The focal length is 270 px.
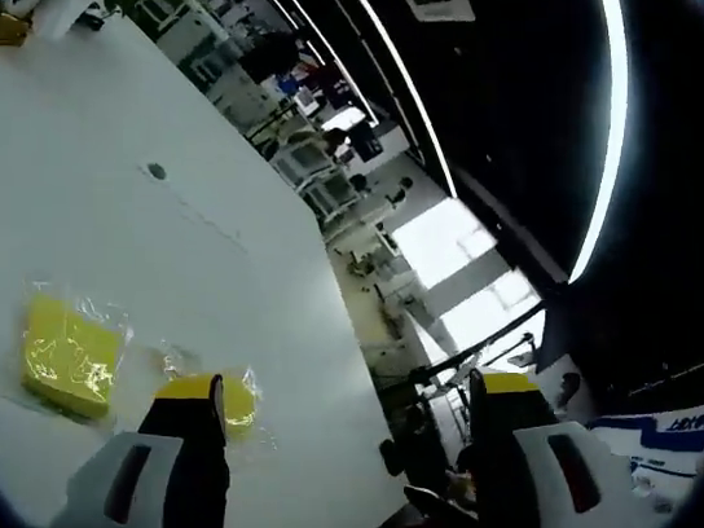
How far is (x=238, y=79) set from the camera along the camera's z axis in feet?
6.740

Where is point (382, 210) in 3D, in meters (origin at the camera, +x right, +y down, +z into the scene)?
(0.419, -0.735, 3.699)

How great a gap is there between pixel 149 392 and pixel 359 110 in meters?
7.819

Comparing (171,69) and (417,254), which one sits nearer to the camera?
(171,69)

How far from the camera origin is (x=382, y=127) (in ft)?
21.450

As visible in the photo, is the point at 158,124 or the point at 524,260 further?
the point at 524,260

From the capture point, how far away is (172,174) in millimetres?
416

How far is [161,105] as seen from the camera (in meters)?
0.454

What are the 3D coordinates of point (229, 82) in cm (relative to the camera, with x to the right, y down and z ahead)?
(-119.3, -175.5, 204.0)

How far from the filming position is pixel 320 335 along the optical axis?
2.068 feet

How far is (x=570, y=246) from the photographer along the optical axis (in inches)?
111.61

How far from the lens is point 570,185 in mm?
2253

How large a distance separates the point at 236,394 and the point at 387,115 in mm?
7687

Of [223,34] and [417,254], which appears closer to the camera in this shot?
[223,34]

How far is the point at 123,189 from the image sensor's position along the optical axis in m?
0.282

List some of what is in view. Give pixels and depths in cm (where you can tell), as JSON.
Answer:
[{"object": "rounder block", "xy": [240, 404], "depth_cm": 25.9}, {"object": "squarish block", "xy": [70, 353]}, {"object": "tabletop", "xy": [83, 197]}]

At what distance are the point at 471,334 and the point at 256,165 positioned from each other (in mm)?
4513

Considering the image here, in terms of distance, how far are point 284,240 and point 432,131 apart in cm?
450.2
